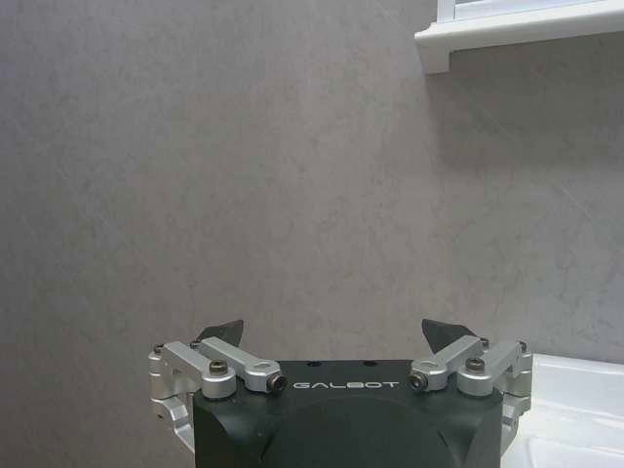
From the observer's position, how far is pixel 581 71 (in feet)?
1.452

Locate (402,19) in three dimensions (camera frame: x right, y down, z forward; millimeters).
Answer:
(117, -293, 506)

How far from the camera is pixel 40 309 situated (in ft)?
2.684

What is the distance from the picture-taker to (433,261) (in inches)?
21.13

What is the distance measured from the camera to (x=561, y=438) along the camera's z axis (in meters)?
0.417

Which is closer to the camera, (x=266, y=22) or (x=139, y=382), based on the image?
(x=266, y=22)

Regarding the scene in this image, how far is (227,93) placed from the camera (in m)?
0.606

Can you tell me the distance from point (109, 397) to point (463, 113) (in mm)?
856

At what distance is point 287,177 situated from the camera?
596mm

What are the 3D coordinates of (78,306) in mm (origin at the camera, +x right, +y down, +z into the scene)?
(-492, 144, 781)

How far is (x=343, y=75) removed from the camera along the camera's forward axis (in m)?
0.543

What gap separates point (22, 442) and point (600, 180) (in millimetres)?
1297

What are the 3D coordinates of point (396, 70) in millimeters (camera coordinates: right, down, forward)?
(111, -228, 517)

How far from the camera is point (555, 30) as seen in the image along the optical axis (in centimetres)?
36.0

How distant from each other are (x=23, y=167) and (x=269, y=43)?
0.580 m

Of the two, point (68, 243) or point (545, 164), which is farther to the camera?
point (68, 243)

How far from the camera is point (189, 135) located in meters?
0.639

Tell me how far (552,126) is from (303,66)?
1.128 feet

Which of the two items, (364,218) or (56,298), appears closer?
(364,218)

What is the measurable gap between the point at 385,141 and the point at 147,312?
21.37 inches

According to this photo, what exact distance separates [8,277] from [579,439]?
1.070 m

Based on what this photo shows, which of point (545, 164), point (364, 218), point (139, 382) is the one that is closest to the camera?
point (545, 164)

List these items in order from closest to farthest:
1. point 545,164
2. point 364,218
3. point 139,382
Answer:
point 545,164, point 364,218, point 139,382
